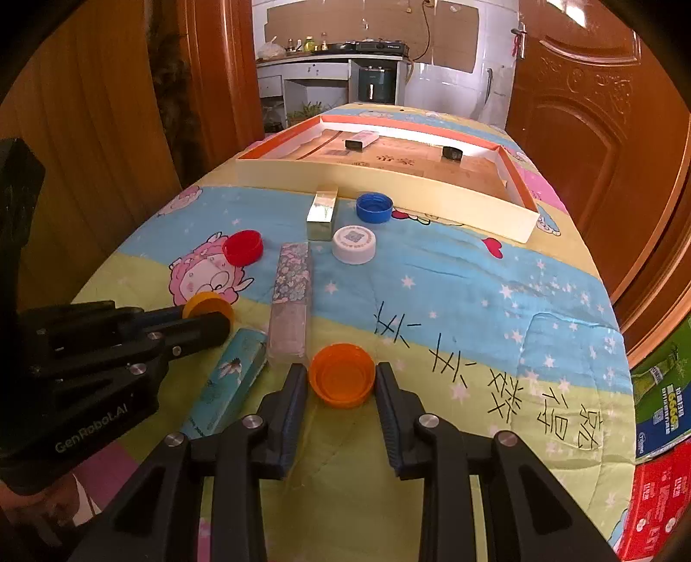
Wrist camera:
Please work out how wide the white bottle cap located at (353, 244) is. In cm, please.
2.9
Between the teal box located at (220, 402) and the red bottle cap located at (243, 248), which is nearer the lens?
teal box
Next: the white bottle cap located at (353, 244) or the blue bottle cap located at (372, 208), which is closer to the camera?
white bottle cap
